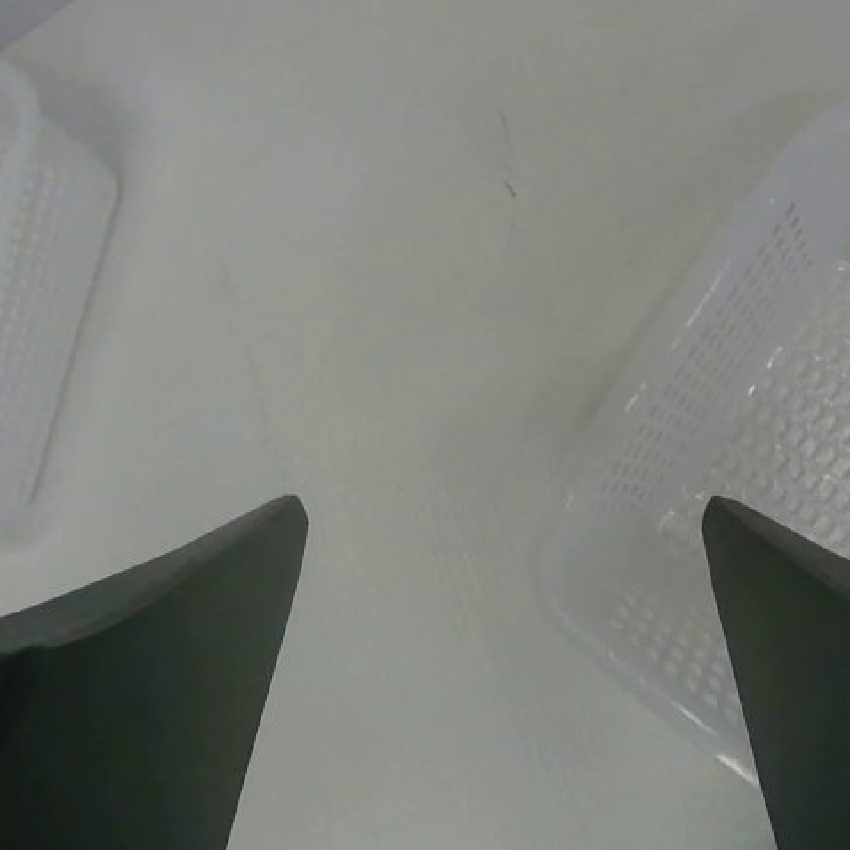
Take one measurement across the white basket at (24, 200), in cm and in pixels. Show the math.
True size ≈ 30.5 cm
Edges: (24, 80), (24, 505)
Apparent size = 505 - 80 = 425 px
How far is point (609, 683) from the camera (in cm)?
42.1
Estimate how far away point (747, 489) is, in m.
0.396
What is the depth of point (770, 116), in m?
0.407
